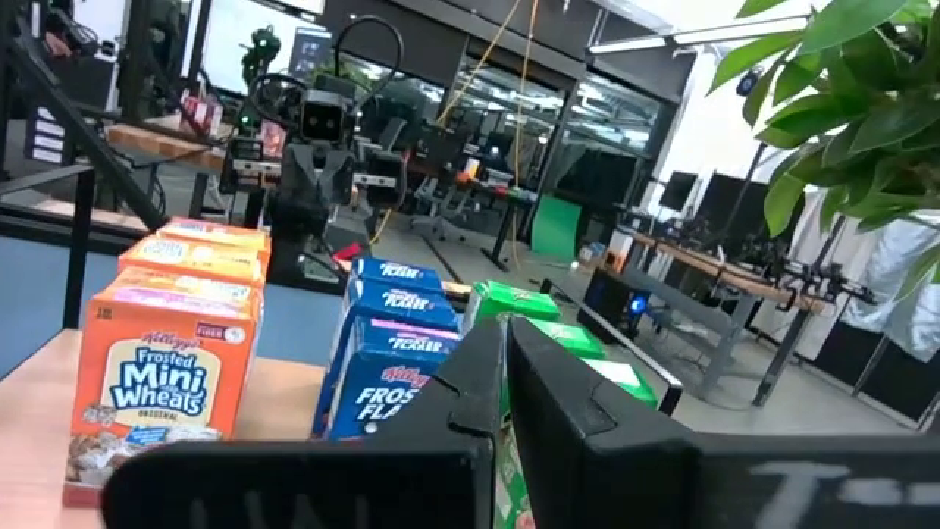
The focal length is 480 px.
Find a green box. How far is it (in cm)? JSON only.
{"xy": [497, 299], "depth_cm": 40.1}
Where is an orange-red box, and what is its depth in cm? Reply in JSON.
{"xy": [253, 235], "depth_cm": 34.8}
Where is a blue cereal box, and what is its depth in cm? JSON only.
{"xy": [397, 354], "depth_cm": 25.2}
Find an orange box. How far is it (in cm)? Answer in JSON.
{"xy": [171, 324], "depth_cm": 22.4}
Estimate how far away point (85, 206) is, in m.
0.358
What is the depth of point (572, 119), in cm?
498.6
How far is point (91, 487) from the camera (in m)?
0.241
